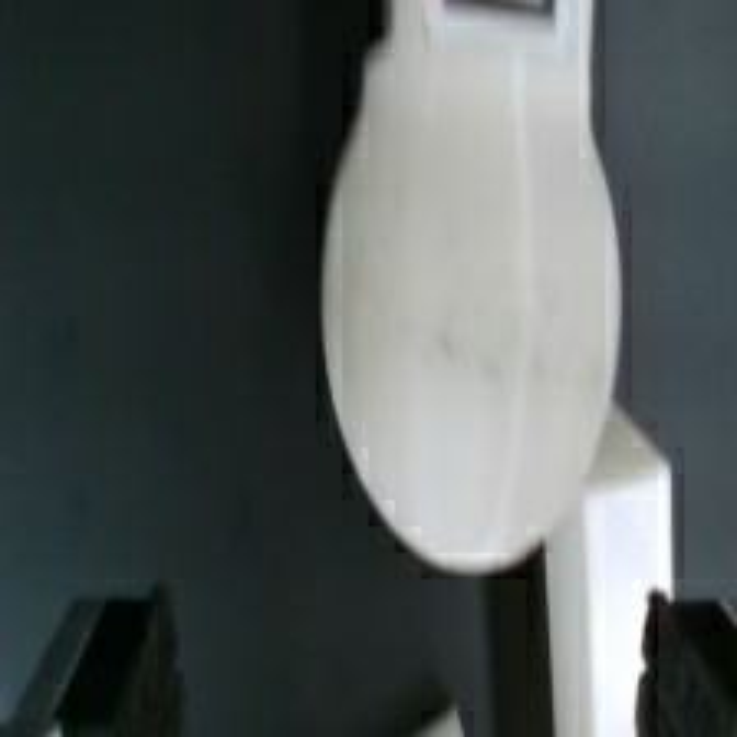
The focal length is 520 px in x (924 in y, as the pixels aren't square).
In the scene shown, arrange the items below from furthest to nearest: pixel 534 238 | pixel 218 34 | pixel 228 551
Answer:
pixel 228 551 → pixel 218 34 → pixel 534 238

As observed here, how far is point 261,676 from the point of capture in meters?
0.156

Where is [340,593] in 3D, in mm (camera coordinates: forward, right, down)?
(154, -10, 39)

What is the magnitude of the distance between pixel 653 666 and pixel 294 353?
94 millimetres

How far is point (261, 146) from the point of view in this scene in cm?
13.4

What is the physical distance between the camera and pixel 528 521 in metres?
0.096

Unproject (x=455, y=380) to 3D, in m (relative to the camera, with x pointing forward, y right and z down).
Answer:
(0.086, 0.014, 0.002)

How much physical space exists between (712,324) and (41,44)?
0.183 metres

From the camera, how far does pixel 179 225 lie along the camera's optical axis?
13.6 cm

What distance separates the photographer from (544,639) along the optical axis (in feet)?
0.504

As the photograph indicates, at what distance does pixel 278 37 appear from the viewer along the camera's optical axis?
0.426ft

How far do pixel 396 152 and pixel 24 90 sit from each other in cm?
10.0

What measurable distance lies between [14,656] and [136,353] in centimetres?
6.5

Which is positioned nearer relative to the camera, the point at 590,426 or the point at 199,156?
the point at 590,426

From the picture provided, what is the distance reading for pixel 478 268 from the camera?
0.273 feet

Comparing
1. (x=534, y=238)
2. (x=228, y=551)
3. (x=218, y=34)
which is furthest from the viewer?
(x=228, y=551)

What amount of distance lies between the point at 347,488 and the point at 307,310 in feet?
0.102

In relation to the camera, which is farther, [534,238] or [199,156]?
[199,156]

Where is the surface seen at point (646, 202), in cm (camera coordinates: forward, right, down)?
(14.1, 7.4, -2.4)

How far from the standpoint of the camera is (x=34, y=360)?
0.139 meters

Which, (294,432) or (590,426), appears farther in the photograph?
(294,432)

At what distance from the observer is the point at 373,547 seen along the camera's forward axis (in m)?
0.152

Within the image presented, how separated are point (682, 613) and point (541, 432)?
25 mm
